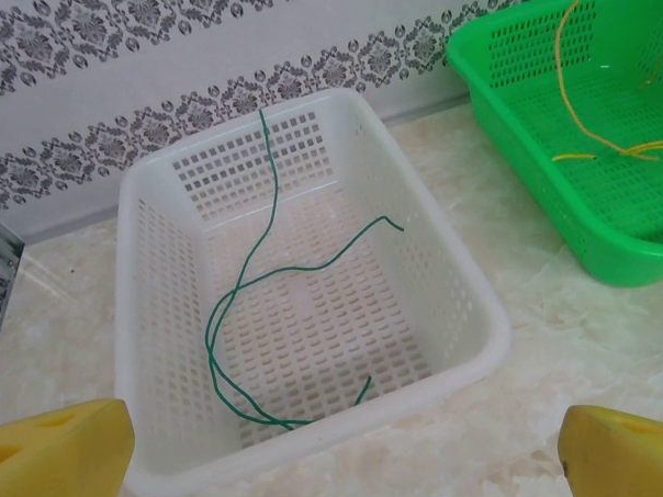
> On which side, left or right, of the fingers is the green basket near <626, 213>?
Right.
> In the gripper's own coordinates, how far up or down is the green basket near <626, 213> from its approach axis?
The gripper's vertical error to the green basket near <626, 213>, expressed in its own frame, is 6.4 centimeters down.
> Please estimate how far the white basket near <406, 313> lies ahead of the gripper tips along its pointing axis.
27.0 centimeters from the fingertips.
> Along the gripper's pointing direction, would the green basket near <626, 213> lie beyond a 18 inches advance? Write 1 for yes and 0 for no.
0
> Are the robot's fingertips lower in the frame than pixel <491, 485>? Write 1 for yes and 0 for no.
0.
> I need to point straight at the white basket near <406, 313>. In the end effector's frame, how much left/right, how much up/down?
You'd move 5.7 centimeters to the right and 14.1 centimeters down.
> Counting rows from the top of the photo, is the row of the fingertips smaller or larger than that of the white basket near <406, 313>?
The row number is larger for the fingertips.
